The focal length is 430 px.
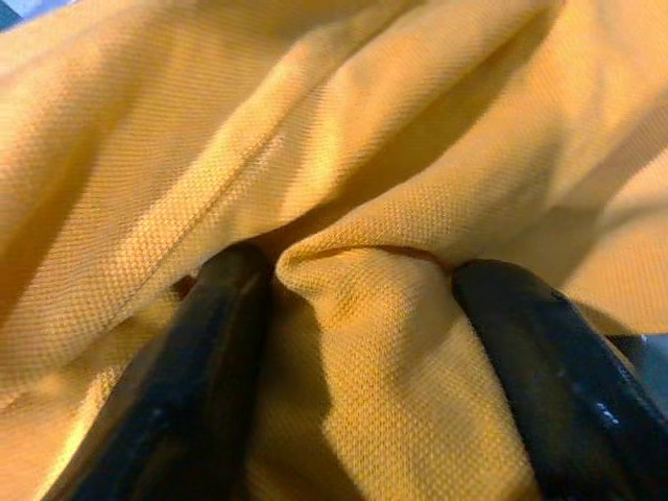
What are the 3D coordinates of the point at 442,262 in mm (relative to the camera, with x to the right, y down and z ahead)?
(22, 2, 89)

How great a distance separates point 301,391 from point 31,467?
2.32 inches

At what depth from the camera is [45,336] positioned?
0.070 m

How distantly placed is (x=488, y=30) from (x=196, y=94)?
5.7 centimetres

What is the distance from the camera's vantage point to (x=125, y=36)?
0.072 m

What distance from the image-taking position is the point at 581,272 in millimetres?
101

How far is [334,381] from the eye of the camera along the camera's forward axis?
0.070 metres

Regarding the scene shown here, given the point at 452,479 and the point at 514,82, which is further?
the point at 514,82

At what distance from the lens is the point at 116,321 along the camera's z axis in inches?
2.93

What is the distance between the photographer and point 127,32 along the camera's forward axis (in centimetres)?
7.2

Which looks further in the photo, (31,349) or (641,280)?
(641,280)

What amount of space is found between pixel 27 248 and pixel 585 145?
10.4cm

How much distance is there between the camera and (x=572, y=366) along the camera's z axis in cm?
5.9

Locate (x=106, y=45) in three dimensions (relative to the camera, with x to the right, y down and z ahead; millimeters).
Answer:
(-39, -35, 71)

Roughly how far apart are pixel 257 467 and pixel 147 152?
0.057 m

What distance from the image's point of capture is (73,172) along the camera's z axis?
7.1cm

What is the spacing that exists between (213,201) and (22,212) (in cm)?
2.9

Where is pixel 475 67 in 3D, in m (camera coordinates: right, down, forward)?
(0.027, -0.036, 0.083)

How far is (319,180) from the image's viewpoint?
81 millimetres

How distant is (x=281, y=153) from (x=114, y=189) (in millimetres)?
30
